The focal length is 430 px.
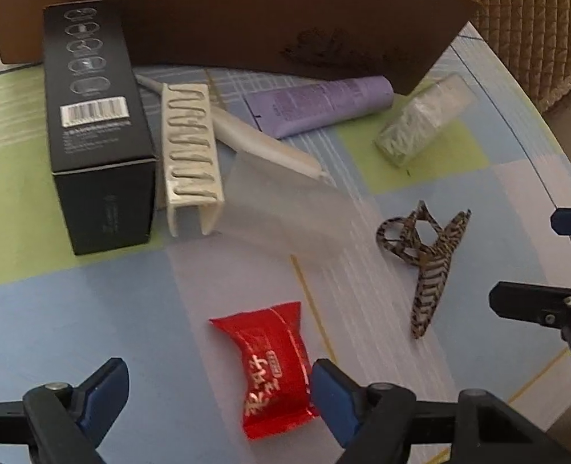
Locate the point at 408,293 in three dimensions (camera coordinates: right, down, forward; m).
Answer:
(0.080, 0.039, 0.266)

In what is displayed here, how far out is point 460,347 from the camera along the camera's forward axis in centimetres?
26.5

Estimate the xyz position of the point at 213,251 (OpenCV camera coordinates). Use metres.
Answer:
(-0.040, 0.011, 0.234)

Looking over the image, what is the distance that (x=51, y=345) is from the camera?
7.45 inches

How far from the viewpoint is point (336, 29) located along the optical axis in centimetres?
27.3

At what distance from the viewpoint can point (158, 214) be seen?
234 mm

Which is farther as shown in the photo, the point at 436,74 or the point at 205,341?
the point at 436,74

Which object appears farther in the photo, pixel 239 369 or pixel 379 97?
pixel 379 97

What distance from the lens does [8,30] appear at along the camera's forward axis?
0.217m

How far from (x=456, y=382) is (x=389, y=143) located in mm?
172

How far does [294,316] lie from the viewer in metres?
0.220

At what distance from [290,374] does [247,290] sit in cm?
5.9

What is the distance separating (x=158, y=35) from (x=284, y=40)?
0.087m

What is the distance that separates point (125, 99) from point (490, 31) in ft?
3.057

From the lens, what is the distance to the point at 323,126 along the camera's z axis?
0.298 metres

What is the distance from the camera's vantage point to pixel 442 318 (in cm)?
26.8

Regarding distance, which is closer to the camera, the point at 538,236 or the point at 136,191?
the point at 136,191

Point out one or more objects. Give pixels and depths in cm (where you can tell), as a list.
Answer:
- red candy wrapper (271, 366): 19.3 cm
- quilted beige chair cushion (555, 8)
